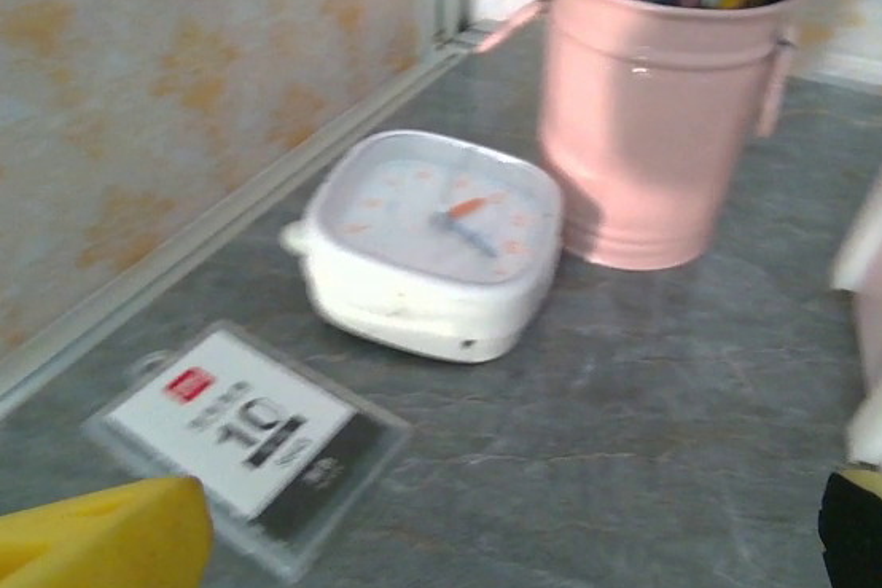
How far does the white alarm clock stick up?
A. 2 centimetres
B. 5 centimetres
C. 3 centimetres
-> B.
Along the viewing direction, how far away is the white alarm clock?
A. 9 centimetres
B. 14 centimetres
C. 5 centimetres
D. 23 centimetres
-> D.
